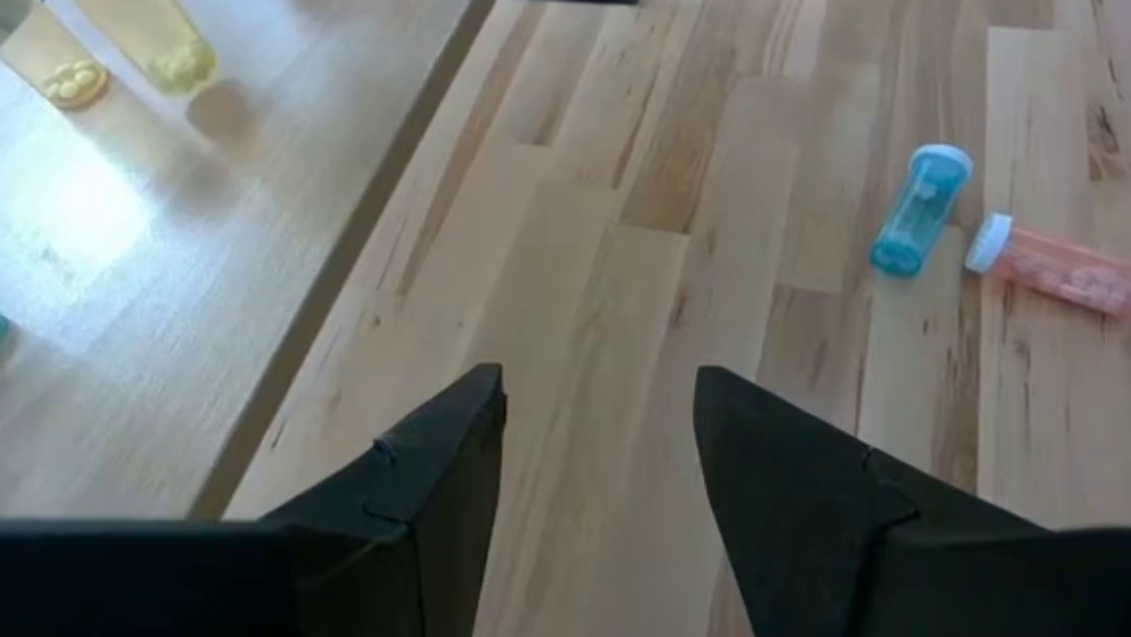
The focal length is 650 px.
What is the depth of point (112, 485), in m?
0.152
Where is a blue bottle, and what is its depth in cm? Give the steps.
Position in the image: (941, 167)
Edge pixels: (886, 270), (951, 148)
Span in pixels = √((951 - 886)² + (270 - 148)²) = 138 px
Real span ≈ 6.5 cm
Depth = focal length × real span / span in pixels = 650 × 6.5 / 138 = 30.6 cm
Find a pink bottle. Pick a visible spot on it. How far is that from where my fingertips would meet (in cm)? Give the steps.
Where the fingertips would meet: at (611, 397), depth ≈ 11.0 cm
Pink bottle: at (1110, 286), depth ≈ 26.5 cm
Forward = object depth - fingertip depth = 26.5 - 11.0 = 15.5 cm
Right of the fingertips ≈ 22.3 cm
Down from the fingertips ≈ -1.8 cm
Distance = √(forward² + right² + down²) = √(15.5² + 22.3² + (-1.8)²) = 27.2 cm
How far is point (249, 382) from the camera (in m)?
0.159
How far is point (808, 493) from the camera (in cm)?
7.1
